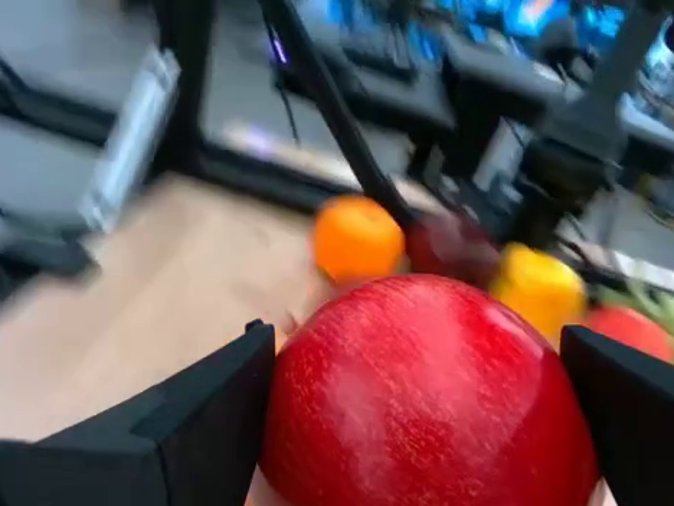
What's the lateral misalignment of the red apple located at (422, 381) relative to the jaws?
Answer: left by 0.3 cm
